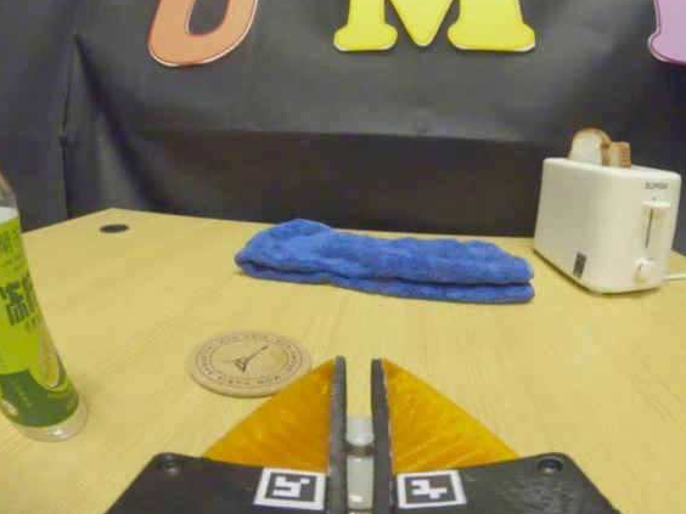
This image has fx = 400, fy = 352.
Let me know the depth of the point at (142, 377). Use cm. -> Roughly 24.4 cm
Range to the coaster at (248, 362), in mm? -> Roughly 272 mm
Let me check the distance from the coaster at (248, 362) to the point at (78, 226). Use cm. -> Roughly 57.3 cm
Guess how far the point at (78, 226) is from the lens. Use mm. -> Roughly 620 mm
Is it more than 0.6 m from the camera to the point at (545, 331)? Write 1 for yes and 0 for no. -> 0
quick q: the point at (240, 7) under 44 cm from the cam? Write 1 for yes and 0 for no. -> 0
